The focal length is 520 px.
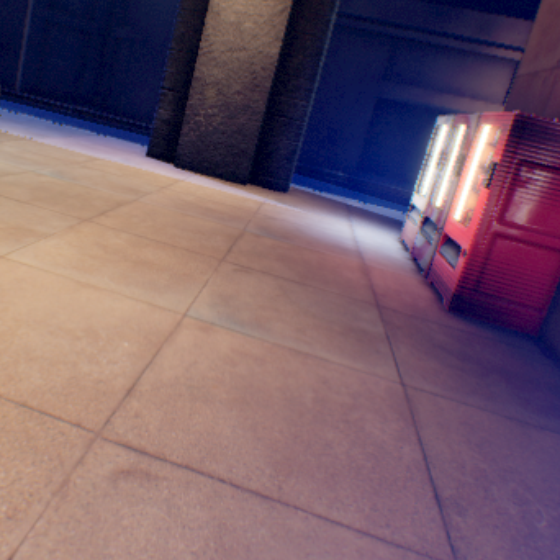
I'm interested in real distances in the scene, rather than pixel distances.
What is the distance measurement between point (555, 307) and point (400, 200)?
13.1m

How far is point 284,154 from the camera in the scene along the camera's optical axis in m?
10.2

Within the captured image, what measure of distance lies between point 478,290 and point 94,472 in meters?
4.46

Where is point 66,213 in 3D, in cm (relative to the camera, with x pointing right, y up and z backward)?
(-226, 70, -521)

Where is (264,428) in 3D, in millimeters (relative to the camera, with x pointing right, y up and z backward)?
(-101, -721, -2795)

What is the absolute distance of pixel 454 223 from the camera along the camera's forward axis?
615cm

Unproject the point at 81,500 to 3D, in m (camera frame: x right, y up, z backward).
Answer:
(-0.75, -0.80, -1.99)

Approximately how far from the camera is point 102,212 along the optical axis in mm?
5643

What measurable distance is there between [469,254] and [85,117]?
17.6 m

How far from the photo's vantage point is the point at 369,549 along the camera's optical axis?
2.28 meters

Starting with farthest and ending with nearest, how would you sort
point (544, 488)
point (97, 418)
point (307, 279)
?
point (307, 279) > point (544, 488) > point (97, 418)

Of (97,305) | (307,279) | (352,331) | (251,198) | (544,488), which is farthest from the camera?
(251,198)

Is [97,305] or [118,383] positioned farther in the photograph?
[97,305]

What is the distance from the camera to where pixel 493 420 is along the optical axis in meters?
3.68

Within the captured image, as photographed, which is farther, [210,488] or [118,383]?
[118,383]

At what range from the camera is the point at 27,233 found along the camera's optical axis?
4.35m

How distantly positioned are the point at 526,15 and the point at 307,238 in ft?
57.7

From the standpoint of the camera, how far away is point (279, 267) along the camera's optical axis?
5502mm

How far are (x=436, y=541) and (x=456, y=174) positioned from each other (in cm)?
482

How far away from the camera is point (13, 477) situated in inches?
77.6

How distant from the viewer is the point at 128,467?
222 cm

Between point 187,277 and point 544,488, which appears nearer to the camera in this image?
point 544,488

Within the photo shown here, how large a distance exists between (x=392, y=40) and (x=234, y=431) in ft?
65.9
